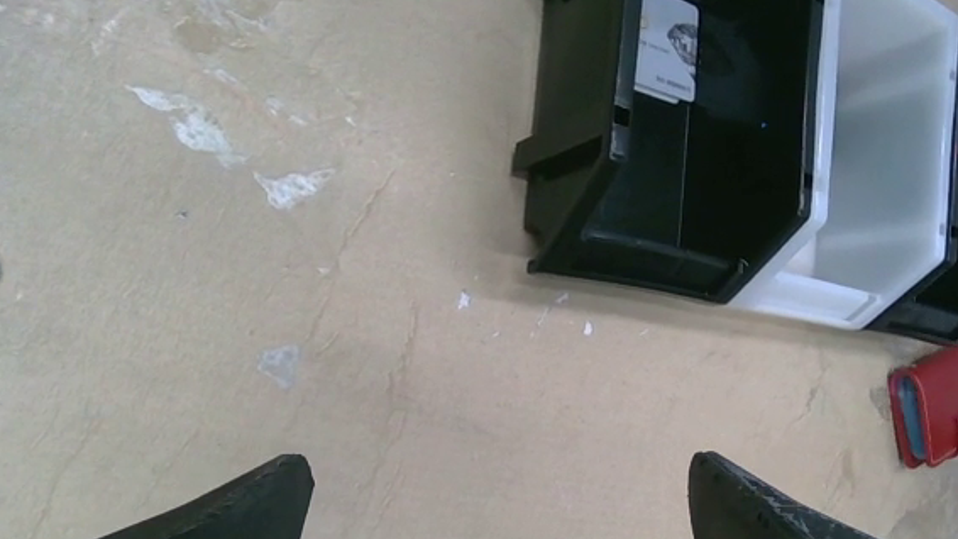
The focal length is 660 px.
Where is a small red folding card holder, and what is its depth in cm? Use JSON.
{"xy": [940, 397], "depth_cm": 47.5}
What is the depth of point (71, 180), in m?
0.225
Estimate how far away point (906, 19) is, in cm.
35.9
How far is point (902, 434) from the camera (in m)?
0.483
